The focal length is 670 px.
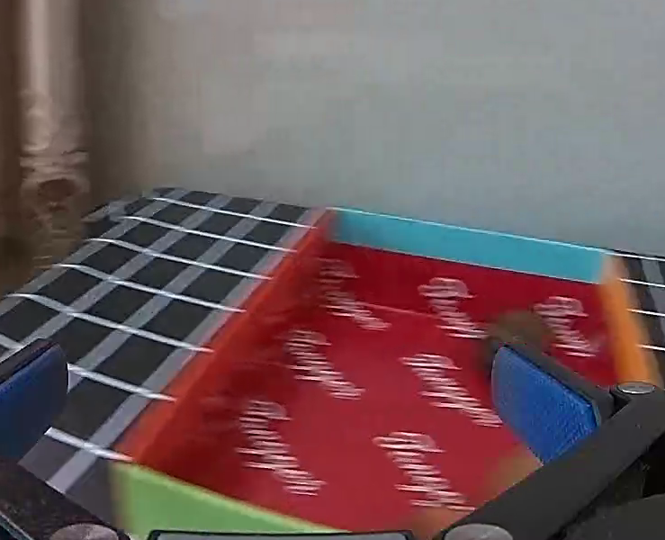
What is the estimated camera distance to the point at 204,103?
0.591 metres

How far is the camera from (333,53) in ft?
1.791

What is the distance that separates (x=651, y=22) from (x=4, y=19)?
0.550 meters

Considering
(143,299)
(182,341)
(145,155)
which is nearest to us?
(182,341)

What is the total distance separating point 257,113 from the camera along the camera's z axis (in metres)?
0.582

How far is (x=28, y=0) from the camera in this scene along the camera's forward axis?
0.501 metres

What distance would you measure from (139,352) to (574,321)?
24.4cm

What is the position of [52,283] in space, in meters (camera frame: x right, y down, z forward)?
(-0.175, 0.011, 0.397)

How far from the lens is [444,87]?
1.752ft

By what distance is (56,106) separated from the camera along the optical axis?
547 millimetres

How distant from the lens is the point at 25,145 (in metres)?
0.557

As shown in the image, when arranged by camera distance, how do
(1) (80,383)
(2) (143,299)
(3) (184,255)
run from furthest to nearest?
(3) (184,255)
(2) (143,299)
(1) (80,383)

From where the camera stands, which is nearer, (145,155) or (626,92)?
(626,92)

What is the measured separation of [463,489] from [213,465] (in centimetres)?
10.2

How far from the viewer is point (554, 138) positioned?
0.527m

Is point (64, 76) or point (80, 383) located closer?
point (80, 383)

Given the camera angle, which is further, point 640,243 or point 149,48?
point 149,48

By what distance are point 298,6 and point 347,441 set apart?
387mm

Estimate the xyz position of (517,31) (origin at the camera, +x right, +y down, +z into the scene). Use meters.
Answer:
(0.152, -0.187, 0.501)

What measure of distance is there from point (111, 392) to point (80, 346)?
0.047m

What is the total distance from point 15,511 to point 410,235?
1.096 ft

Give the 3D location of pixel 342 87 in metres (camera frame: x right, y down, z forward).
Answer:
(0.009, -0.153, 0.555)

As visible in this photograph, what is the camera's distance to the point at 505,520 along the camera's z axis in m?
0.069
